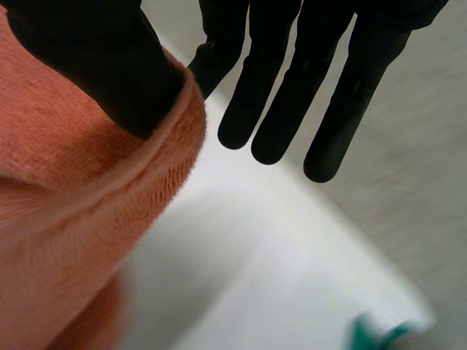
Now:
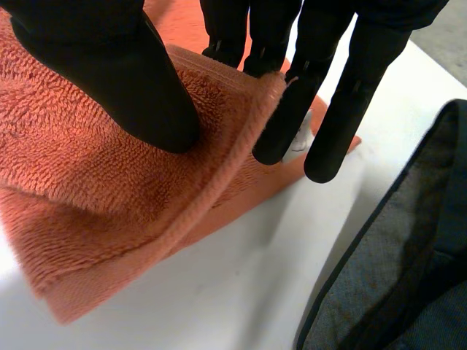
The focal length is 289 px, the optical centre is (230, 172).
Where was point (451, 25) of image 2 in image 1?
[351, 207]
